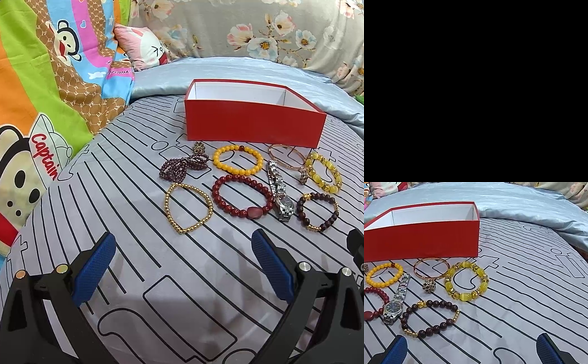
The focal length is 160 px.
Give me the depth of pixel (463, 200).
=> 55.7 centimetres
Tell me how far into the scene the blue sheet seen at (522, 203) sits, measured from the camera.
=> 61.3 centimetres
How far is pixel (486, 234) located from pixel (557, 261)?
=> 16.7 centimetres
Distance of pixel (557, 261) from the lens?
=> 28.2 centimetres
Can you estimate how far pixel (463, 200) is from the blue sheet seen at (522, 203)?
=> 25.0 centimetres
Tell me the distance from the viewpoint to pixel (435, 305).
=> 18.4 centimetres
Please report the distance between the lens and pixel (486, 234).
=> 36.3 centimetres
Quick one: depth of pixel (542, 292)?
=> 21.1 centimetres
